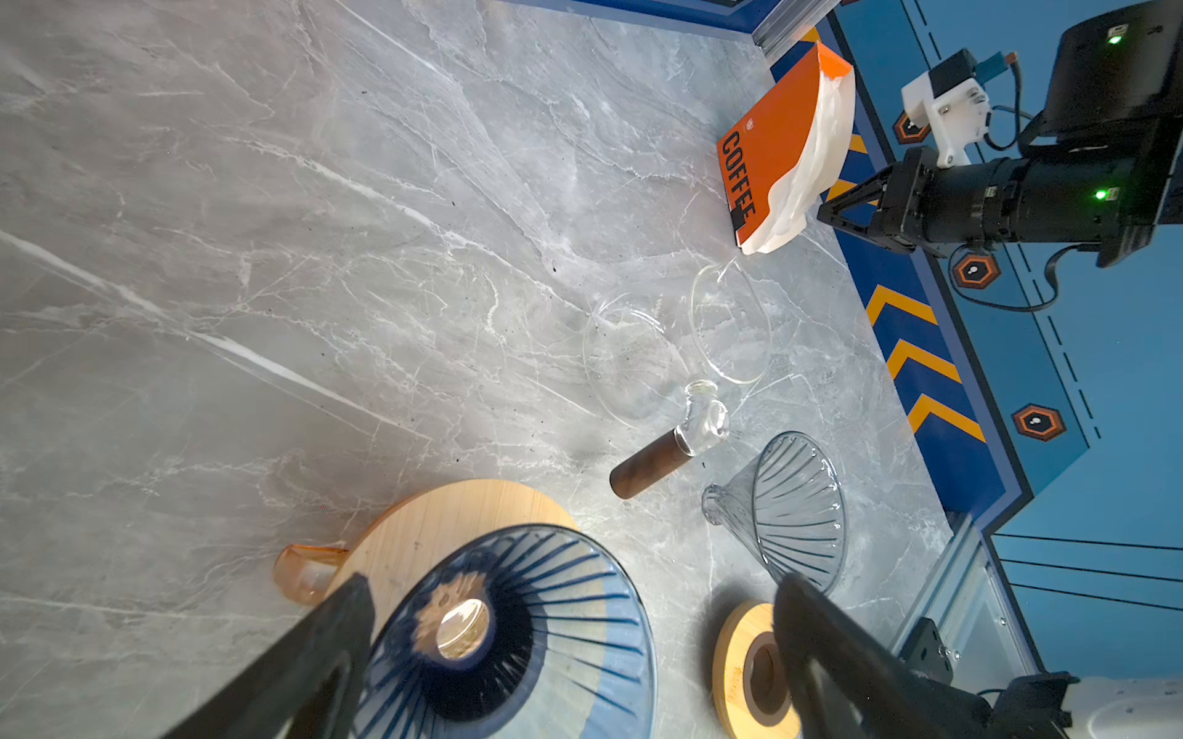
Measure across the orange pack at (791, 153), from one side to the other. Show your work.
Physical size ≈ 11.2 cm
Edges: (749, 111), (826, 188)
Apparent size = √((826 - 749)² + (188 - 111)²) = 109 px
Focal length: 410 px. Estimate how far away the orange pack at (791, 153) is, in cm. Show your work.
Distance from the camera = focal length × physical size / apparent size = 410 × 11.2 / 109 = 42.1 cm
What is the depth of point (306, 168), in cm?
26.4
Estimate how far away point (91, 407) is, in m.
0.194
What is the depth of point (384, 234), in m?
0.279
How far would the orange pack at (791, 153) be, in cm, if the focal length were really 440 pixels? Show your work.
Distance from the camera = focal length × physical size / apparent size = 440 × 11.2 / 109 = 45.2 cm
